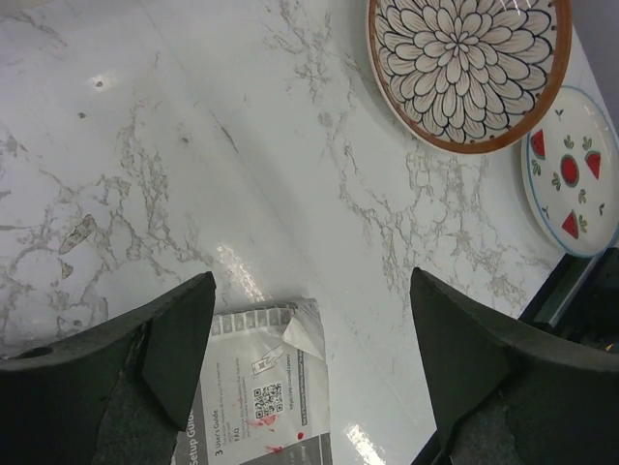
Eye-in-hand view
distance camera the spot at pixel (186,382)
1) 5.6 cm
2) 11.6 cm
2) 11.6 cm
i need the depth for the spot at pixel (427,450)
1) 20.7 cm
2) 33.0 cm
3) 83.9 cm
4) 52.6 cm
2) 33.0 cm
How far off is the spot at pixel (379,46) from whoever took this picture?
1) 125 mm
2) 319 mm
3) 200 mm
2) 319 mm
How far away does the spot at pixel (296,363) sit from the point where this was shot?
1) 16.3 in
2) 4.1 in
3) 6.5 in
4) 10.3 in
4) 10.3 in
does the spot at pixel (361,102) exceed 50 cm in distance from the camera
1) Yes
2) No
2) No
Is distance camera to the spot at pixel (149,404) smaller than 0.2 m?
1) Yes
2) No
1) Yes
